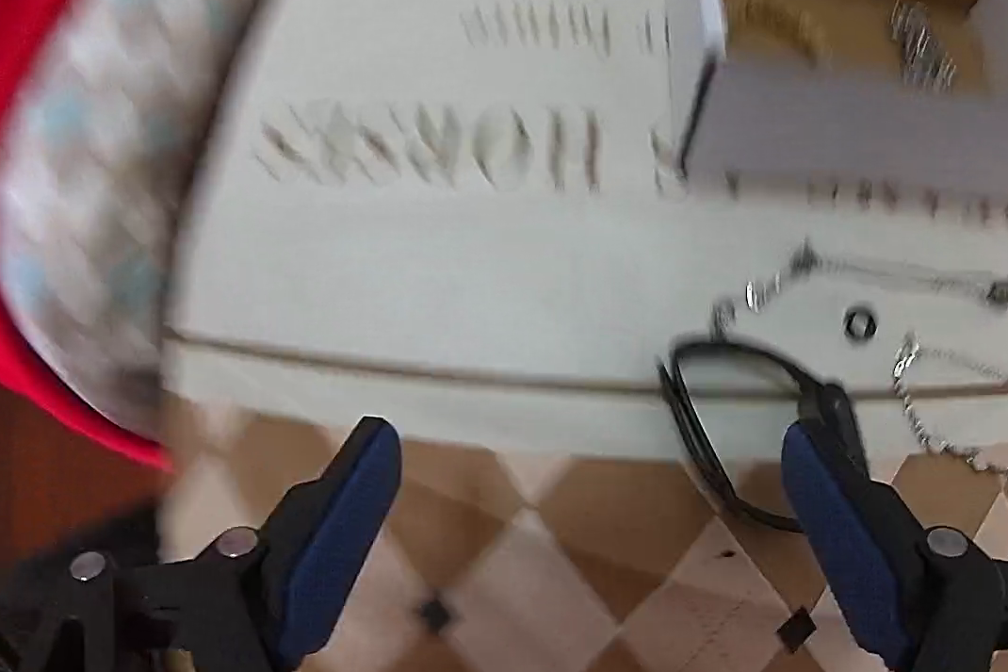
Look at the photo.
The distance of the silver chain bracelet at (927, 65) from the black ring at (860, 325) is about 0.140m.
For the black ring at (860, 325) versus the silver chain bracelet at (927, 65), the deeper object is the silver chain bracelet.
